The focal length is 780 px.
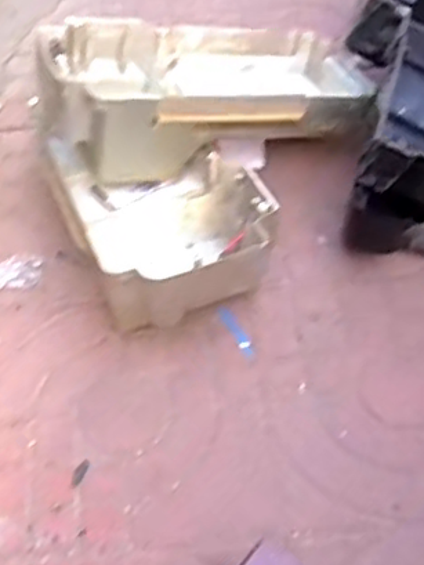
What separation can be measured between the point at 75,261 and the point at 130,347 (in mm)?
148

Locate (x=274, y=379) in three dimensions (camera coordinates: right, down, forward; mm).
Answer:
(67, 105, 845)

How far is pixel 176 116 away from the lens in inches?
34.42

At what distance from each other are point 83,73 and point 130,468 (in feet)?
1.683

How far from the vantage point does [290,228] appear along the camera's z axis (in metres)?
0.943

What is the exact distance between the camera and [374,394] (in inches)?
32.51

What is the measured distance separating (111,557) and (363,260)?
0.444 m

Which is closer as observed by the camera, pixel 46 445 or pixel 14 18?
pixel 46 445

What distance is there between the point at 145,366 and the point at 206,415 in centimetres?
8.5

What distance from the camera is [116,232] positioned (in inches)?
36.61

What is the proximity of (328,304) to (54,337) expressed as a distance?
0.307 metres

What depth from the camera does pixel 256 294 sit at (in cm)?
89.9

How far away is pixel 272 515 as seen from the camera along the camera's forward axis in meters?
0.745

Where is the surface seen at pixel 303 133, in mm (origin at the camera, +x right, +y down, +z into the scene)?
(106, -173, 966)

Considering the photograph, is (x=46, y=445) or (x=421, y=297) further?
(x=421, y=297)

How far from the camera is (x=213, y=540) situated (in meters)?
0.725

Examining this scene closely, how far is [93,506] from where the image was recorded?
0.746m

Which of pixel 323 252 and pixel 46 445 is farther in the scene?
pixel 323 252

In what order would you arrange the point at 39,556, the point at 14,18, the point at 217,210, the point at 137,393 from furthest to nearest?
the point at 14,18 → the point at 217,210 → the point at 137,393 → the point at 39,556

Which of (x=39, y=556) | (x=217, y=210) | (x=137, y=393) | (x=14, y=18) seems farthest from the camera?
(x=14, y=18)

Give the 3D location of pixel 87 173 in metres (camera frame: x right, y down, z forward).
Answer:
(-0.145, -0.124, 0.920)

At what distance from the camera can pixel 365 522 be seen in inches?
29.17

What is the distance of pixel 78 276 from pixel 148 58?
290 millimetres
